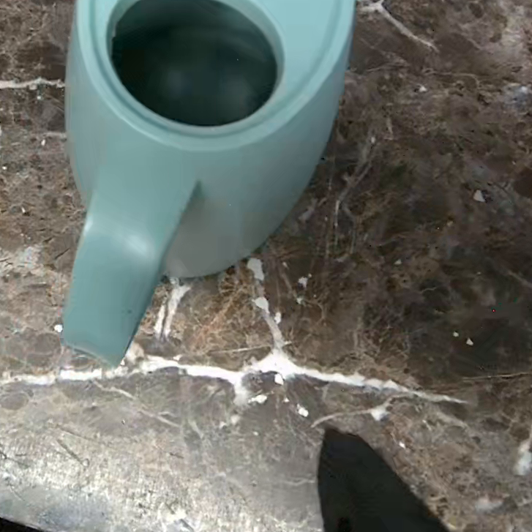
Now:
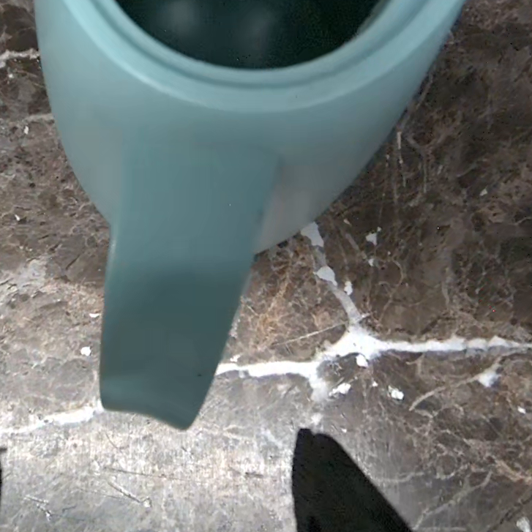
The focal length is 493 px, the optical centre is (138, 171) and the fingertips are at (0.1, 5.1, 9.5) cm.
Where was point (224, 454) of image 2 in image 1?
[155, 434]
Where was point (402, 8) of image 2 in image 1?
[277, 101]
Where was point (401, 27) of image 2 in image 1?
[275, 112]
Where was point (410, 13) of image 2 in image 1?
[281, 105]
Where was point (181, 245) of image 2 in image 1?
[122, 231]
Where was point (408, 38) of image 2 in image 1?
[279, 119]
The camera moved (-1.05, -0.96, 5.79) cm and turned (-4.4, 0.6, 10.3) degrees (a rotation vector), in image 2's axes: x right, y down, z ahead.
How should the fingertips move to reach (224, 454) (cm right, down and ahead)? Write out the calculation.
Match in image 1: (155, 434)
Lens distortion: small
Corrected for the turn = (155, 434) rotated by (4.4, -0.6, -10.3) degrees = (191, 381)
Shift in y = 381 - 454 = -73 px
Pixels from centre = 381 - 171 = 210 px
Depth = (focal length * move down - pixels from centre * move ahead) / shift = (493 * (-0.96) - 210 * 5.79) / (-73) = (-473.28 - 1215.9) / (-73) = -1689.18 / (-73) = 23.1 cm
Right of the camera ≈ 4.0 cm
Down from the camera ≈ 12.3 cm
Offset = (right, down, depth) - fingertips = (4.0, 12.3, 23.1) - (0.1, 5.1, 9.5) = (3.9, 7.2, 13.6) cm
Between the fingers? no
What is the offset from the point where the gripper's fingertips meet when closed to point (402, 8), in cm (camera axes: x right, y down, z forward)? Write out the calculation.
Match in image 1: (277, 101)
Lens distortion: small
Corrected for the turn = (277, 101) rotated by (4.4, -0.6, -10.3) degrees = (255, 39)
Shift in x = 255 - 402 = -147 px
Pixels from centre = 255 - 138 = 117 px
Depth = (focal length * move right - pixels from centre * move ahead) / shift = (493 * (-1.05) - 117 * 5.79) / (-147) = (-517.65 - 677.43) / (-147) = -1195.08 / (-147) = 8.1 cm
Right of the camera ≈ 4.4 cm
Down from the camera ≈ -2.5 cm
Offset = (right, down, depth) - fingertips = (4.4, -2.5, 8.1) - (0.1, 5.1, 9.5) = (4.3, -7.6, -1.4) cm
Between the fingers? no
